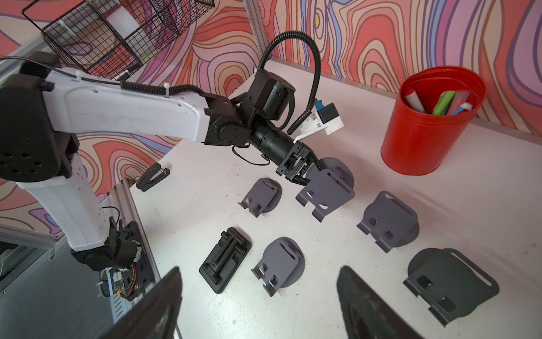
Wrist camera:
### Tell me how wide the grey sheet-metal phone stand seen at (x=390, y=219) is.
10.1 centimeters

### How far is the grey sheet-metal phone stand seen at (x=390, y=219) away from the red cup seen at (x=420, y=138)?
13.4 centimeters

